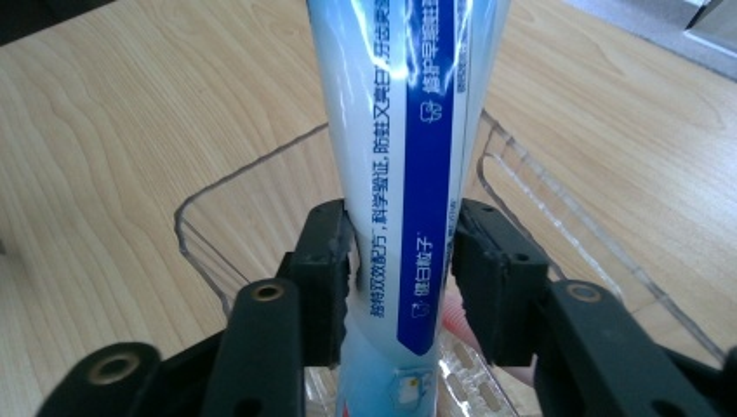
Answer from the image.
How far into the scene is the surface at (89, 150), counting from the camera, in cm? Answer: 26.7 centimetres.
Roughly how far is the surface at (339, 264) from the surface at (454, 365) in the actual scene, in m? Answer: 0.131 metres.
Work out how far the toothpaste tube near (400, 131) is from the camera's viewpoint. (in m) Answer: 0.074 metres.
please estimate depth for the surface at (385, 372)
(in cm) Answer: 8.8 centimetres.
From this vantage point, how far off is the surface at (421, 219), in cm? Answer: 7.9 centimetres.
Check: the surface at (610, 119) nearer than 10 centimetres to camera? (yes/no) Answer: No.
